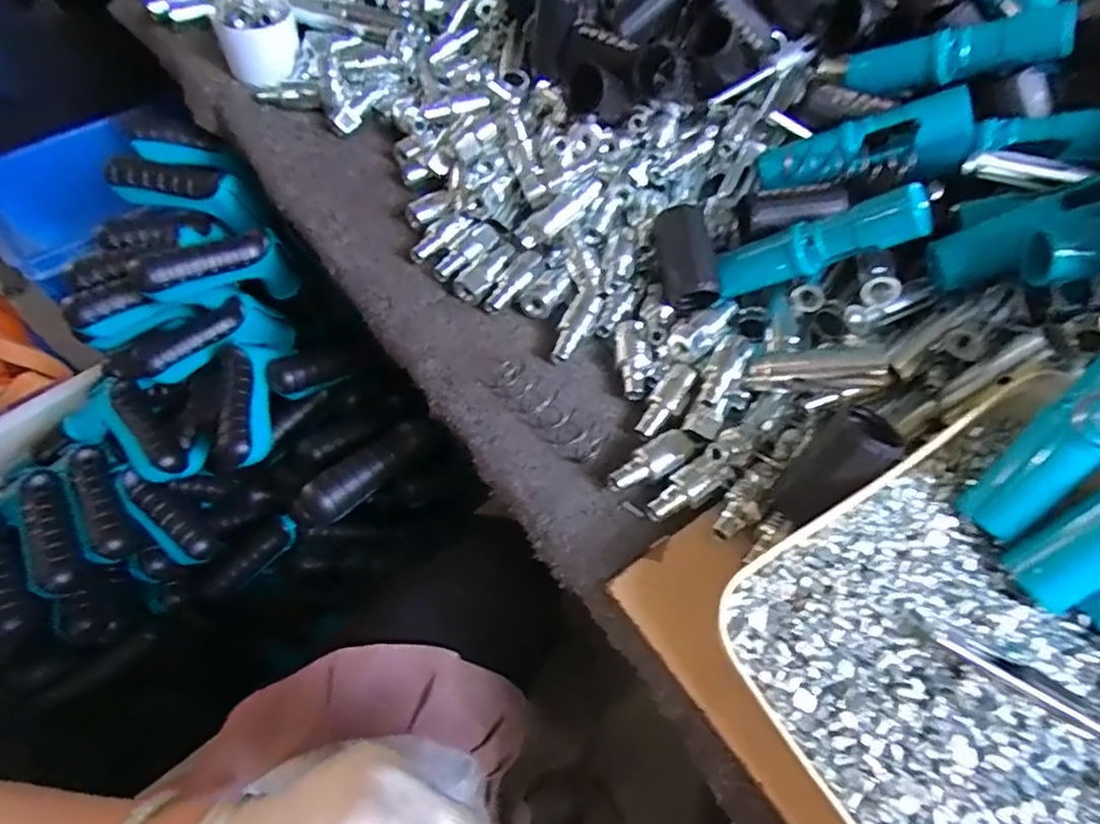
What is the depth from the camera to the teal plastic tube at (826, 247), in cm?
37.3
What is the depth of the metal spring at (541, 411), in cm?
37.8
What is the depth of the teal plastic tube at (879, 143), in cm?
40.4
